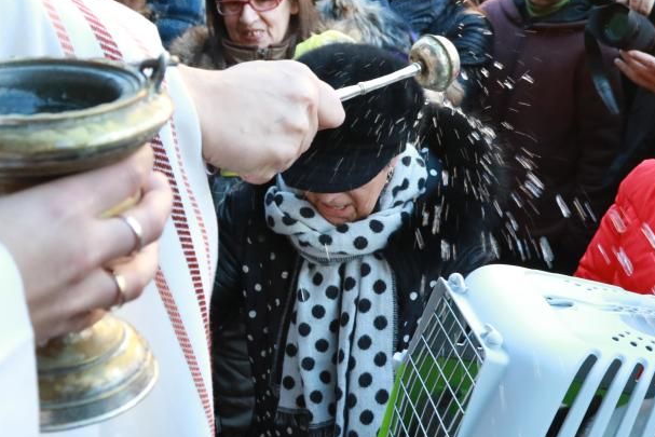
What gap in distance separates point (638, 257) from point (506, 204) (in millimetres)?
582

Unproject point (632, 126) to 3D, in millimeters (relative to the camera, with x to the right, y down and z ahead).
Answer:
(956, -287, 3072)

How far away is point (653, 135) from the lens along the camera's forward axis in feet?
9.87

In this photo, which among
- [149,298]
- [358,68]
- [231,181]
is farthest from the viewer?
[231,181]

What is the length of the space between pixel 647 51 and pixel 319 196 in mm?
1149

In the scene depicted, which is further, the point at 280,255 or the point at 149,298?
the point at 280,255

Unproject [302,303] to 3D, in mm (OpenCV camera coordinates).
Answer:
(-54, 187, 2198)

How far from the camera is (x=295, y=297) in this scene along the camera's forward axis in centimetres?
223

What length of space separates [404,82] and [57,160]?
1402mm

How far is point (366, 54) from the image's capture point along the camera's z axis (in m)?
2.12

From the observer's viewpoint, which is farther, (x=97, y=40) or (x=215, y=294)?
(x=215, y=294)

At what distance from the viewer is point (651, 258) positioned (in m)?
1.95

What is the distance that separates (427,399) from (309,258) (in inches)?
27.0

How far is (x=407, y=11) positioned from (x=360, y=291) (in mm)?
1602

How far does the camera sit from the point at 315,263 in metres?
2.20

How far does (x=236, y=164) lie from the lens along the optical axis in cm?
135

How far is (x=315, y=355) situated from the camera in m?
2.20

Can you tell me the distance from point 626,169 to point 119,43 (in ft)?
7.05

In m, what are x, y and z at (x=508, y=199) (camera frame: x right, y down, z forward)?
(0.47, -0.05, 2.58)

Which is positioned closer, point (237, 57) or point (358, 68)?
point (358, 68)

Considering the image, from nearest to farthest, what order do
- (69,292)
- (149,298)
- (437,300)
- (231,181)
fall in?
(69,292)
(149,298)
(437,300)
(231,181)

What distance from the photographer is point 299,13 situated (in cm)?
315

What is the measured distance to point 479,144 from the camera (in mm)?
2365
